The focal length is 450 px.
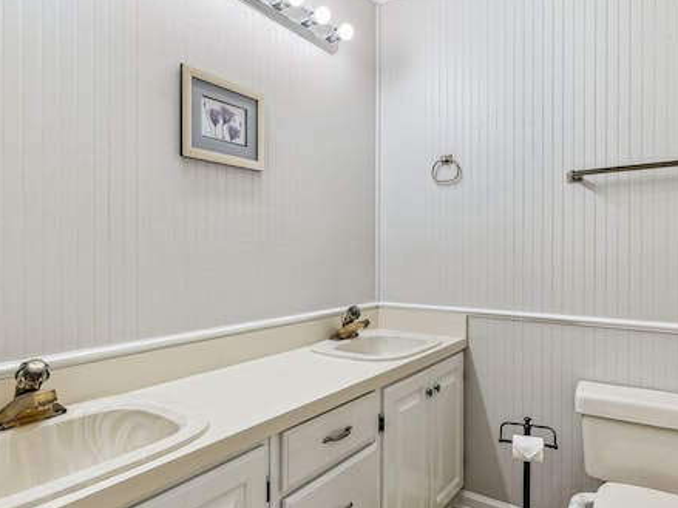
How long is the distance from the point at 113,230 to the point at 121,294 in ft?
0.61

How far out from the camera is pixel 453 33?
2.15 meters

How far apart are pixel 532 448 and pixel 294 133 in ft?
5.04

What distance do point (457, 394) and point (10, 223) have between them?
1770mm

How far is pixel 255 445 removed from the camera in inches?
43.8

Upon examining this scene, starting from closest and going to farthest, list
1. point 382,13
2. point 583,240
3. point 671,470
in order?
point 671,470 < point 583,240 < point 382,13

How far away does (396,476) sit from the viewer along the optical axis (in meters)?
1.62

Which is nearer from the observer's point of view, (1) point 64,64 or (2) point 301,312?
(1) point 64,64

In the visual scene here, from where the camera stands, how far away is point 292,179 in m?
1.92

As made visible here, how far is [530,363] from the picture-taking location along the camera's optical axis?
195 cm

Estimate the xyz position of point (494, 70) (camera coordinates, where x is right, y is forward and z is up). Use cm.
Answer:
(72, 203, 84)

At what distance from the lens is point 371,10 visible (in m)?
2.37

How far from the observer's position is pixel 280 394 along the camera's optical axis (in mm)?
1324

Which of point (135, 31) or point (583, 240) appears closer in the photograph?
point (135, 31)

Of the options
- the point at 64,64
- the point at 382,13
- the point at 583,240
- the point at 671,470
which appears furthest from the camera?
the point at 382,13

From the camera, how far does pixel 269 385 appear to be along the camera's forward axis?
4.66ft

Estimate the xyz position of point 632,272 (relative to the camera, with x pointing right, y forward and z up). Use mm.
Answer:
(1143, 1708, -72)

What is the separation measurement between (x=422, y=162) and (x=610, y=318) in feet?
3.61

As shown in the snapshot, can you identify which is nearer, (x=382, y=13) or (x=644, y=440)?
(x=644, y=440)

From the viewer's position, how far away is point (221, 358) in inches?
63.6

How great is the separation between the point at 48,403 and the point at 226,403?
0.41 m

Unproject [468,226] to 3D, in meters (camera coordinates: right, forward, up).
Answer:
(0.62, 2.12, 0.13)

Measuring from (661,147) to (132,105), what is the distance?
1850 mm
